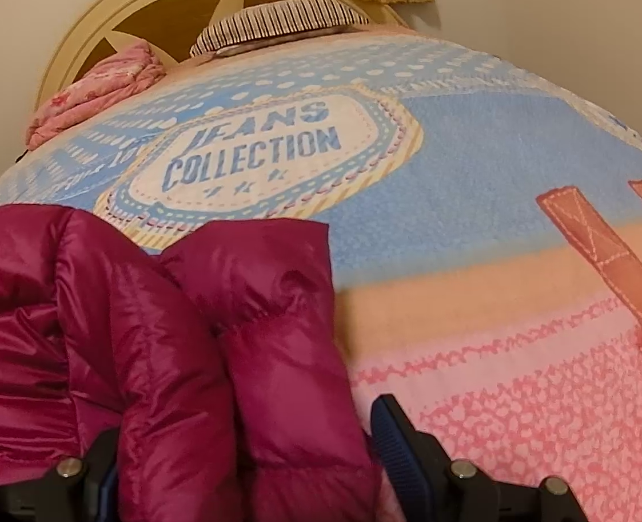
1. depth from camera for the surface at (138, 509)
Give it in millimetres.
Approximately 52mm.
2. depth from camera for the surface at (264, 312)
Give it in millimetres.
Approximately 101mm.
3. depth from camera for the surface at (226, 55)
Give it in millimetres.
Approximately 1083mm.
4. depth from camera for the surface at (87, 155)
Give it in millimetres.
Approximately 506mm.
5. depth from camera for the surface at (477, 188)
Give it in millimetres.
Approximately 220mm.
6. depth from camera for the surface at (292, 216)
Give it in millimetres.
Approximately 223mm.
